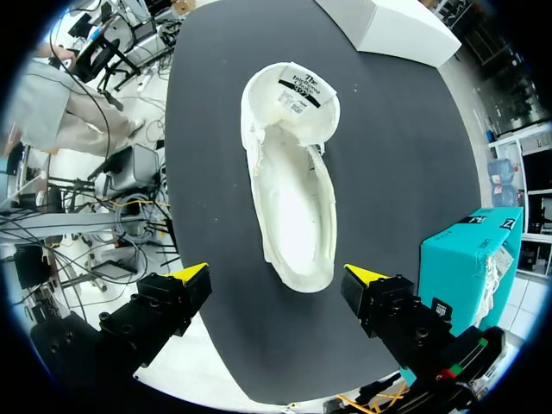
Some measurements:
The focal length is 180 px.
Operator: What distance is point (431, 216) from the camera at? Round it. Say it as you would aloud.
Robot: twenty-five centimetres
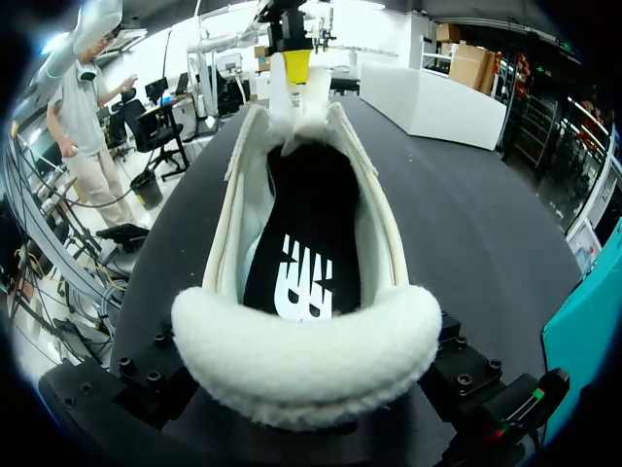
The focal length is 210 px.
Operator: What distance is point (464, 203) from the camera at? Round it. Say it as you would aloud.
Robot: twenty-one centimetres
